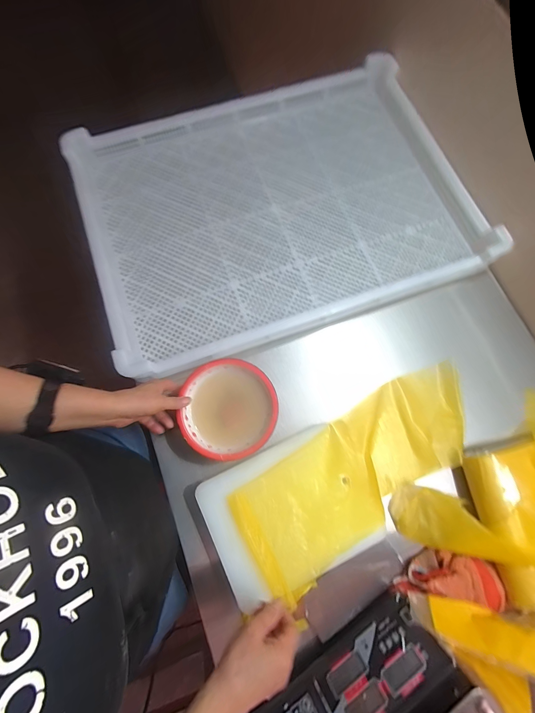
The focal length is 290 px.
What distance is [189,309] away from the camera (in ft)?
1.923

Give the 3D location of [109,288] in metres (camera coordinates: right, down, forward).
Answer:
(-0.336, -0.143, 0.596)

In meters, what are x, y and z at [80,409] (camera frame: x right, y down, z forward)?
(-0.250, 0.070, 0.370)

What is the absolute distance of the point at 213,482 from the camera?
0.488m

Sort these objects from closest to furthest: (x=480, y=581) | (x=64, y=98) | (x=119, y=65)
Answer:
1. (x=480, y=581)
2. (x=119, y=65)
3. (x=64, y=98)

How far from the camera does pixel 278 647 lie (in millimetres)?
332

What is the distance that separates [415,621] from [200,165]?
37.32 inches

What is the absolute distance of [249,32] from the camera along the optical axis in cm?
71.5

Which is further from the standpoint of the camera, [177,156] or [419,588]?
[177,156]

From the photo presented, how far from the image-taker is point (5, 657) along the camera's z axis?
141 mm

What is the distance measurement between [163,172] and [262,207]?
246 millimetres

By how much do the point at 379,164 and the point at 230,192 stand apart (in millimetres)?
364

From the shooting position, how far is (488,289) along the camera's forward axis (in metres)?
0.710

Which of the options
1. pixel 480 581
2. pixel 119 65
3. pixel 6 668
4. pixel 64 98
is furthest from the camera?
pixel 64 98

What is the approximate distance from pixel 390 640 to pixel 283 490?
0.853 feet

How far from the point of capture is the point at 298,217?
2.123 ft

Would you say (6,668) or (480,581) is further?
(480,581)

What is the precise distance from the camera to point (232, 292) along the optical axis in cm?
59.9

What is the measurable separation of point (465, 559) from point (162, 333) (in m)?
0.662

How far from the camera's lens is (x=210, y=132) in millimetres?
675

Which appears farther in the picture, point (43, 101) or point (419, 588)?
point (43, 101)

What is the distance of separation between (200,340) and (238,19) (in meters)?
0.734

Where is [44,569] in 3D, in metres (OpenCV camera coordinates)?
(-0.140, 0.134, 0.170)
